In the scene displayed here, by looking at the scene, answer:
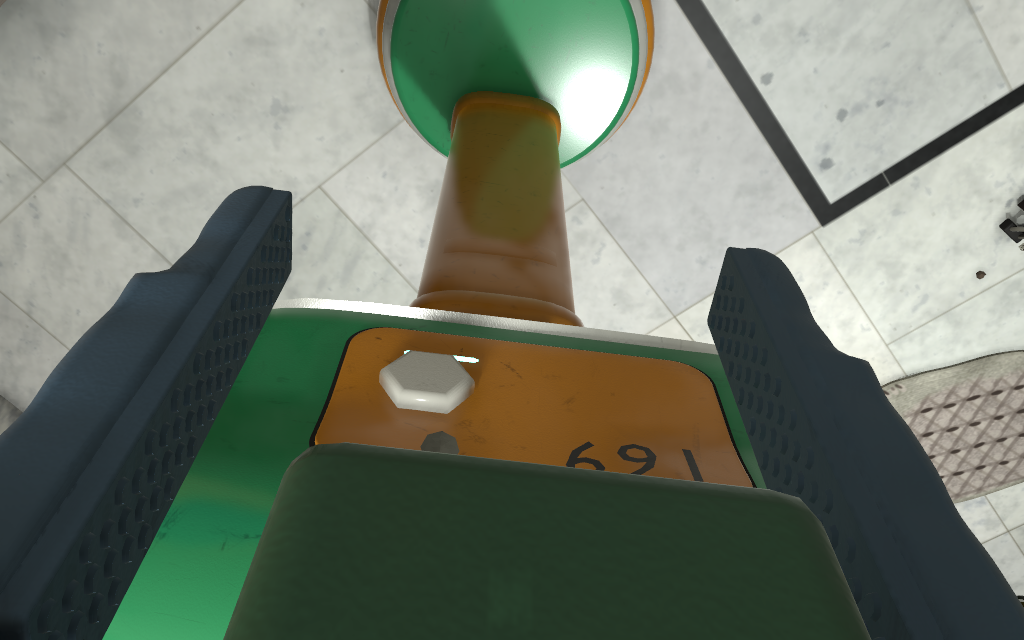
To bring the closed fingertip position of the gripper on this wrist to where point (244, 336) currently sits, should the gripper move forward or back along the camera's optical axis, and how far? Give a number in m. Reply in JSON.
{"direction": "back", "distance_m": 0.029}

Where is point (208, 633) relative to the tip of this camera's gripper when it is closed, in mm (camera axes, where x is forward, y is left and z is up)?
(37, 70, -85)

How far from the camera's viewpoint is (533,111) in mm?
1228

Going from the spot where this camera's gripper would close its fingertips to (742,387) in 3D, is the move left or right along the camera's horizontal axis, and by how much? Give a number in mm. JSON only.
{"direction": "right", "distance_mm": 39}

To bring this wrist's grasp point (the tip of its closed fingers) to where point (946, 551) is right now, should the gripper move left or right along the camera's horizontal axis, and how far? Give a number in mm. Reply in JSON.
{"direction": "right", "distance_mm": 49}

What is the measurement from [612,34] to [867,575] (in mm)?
1202

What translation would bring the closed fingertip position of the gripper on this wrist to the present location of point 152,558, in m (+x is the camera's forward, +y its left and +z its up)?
(0.047, 0.087, -0.070)

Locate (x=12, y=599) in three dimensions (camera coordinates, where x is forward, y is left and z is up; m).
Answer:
(0.077, 0.043, -0.024)

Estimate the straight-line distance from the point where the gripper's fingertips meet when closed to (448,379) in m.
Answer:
0.128

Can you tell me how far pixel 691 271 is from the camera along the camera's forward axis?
162.3 centimetres

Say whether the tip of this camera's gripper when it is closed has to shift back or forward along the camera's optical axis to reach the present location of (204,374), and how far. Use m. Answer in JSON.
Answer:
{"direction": "back", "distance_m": 0.049}

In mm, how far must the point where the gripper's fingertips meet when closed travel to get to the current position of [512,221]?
721

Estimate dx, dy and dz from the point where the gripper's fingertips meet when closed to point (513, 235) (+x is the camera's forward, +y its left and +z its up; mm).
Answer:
(687, -2, 70)

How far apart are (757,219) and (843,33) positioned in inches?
13.19

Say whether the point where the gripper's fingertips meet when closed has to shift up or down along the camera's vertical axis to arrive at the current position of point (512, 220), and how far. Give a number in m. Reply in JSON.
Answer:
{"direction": "up", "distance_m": 0.088}

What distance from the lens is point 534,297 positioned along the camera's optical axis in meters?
0.752

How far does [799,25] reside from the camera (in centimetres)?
140.3

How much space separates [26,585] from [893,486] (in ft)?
0.306

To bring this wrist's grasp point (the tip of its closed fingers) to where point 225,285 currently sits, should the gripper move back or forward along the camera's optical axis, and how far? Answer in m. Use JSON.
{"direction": "back", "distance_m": 0.040}

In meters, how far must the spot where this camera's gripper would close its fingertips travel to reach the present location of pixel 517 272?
0.620
